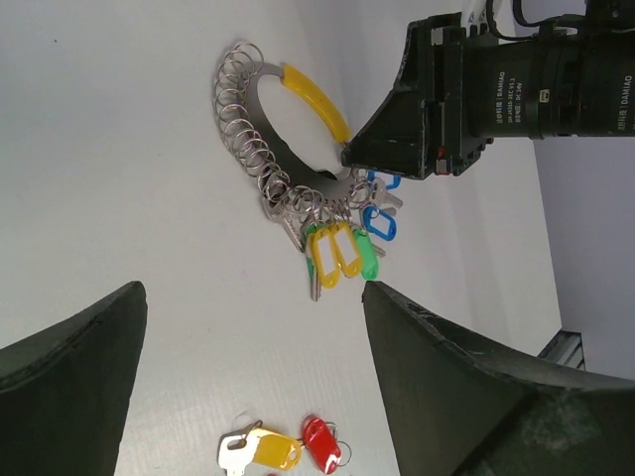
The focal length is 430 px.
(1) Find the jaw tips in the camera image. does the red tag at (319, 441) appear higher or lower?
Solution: In the camera image, the red tag at (319, 441) appears lower than the jaw tips.
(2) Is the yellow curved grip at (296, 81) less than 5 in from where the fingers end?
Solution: No
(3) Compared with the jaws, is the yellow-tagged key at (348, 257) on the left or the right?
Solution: The yellow-tagged key at (348, 257)? right.
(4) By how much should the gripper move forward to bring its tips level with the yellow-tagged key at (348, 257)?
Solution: About 13.2 cm.
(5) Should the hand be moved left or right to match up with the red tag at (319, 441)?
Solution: It's right for the red tag at (319, 441).
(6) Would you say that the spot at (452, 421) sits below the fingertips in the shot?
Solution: Yes.
